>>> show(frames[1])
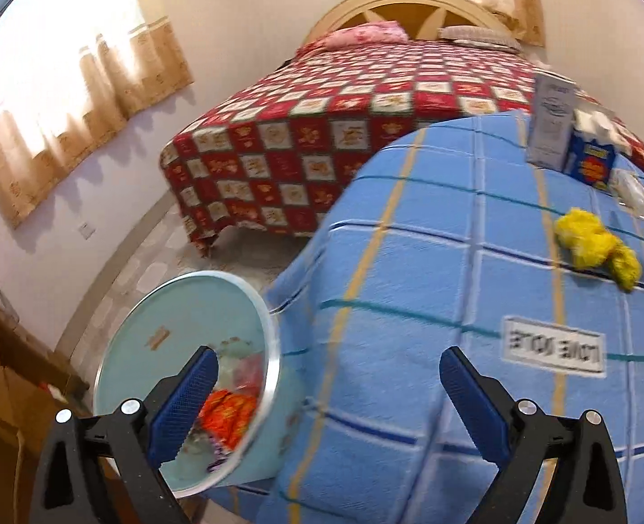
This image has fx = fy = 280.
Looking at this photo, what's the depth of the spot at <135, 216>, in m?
1.466 metres
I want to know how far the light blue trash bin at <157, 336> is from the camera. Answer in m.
0.285 metres
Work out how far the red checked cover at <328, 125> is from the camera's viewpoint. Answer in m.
0.593 metres
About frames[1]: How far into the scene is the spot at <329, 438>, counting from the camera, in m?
0.146 metres
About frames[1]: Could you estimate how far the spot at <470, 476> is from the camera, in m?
0.095 metres
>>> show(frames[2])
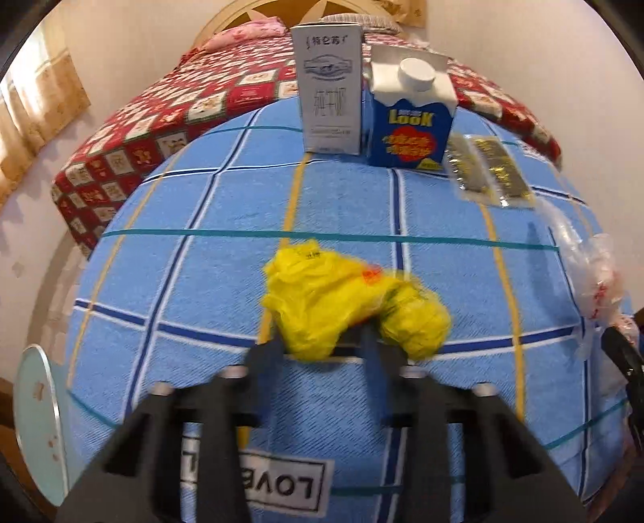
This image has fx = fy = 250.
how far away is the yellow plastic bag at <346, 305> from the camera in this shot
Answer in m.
0.109 metres
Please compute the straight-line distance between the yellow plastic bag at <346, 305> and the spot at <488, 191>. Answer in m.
0.183 metres
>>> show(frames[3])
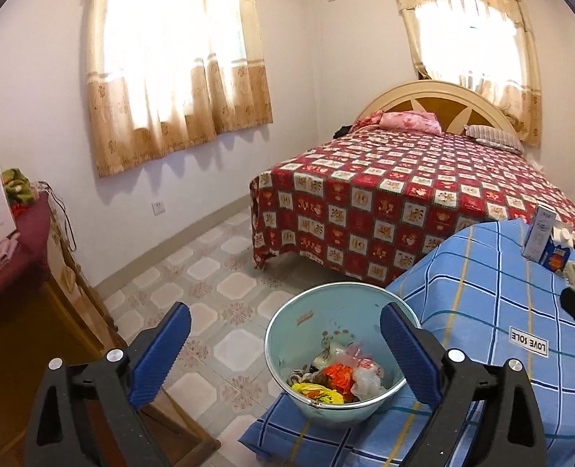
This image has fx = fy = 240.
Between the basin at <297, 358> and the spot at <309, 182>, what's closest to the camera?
the basin at <297, 358>
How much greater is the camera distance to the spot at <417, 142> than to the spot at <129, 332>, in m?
0.450 metres
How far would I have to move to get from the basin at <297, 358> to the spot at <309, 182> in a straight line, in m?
0.688 metres
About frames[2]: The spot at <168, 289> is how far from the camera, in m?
0.149 metres
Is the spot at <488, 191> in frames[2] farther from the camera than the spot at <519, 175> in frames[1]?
no
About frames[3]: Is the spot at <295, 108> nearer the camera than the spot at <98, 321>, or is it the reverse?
the spot at <98, 321>
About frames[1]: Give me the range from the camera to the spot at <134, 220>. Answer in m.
1.463 metres
